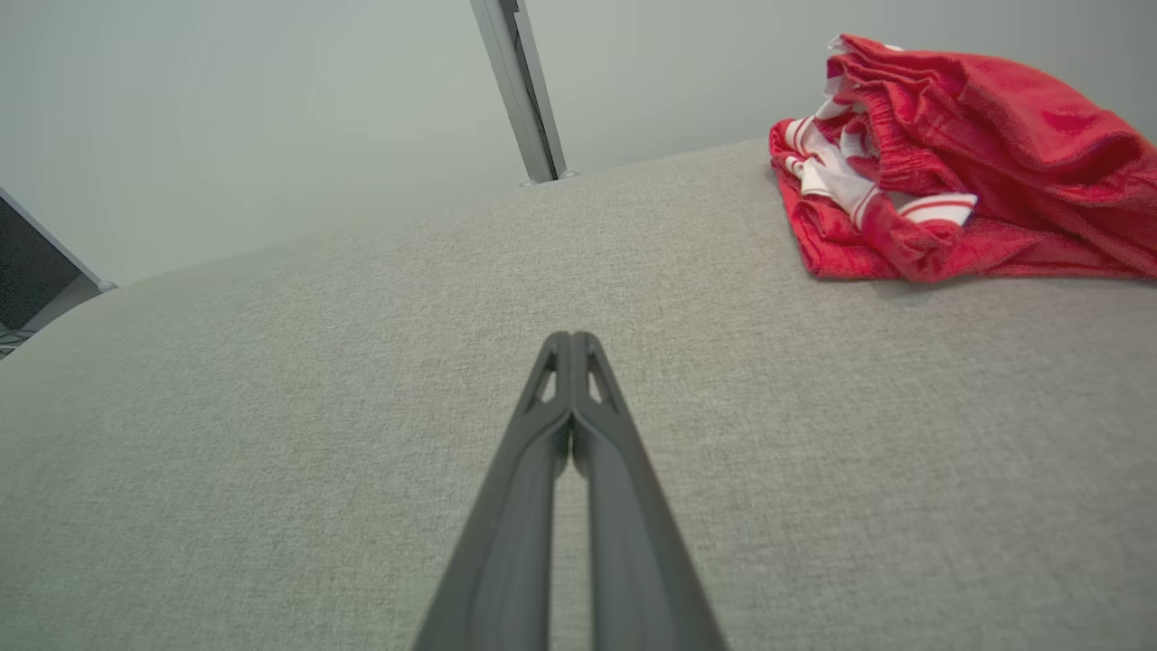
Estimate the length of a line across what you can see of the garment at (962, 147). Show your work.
Physical size ≈ 9.8 cm
Opposite edges: (962, 53), (962, 277)
Size in the image = 277 - 53 = 224 px
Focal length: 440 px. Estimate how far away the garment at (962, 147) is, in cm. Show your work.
Distance = focal length · physical size / size in the image = 440 · 9.8 / 224 = 19.2 cm
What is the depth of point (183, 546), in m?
0.20
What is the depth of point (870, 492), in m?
0.15
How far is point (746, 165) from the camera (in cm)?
35.2
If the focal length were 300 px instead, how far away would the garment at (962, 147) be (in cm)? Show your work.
Distance = focal length · physical size / size in the image = 300 · 9.8 / 224 = 13.1 cm
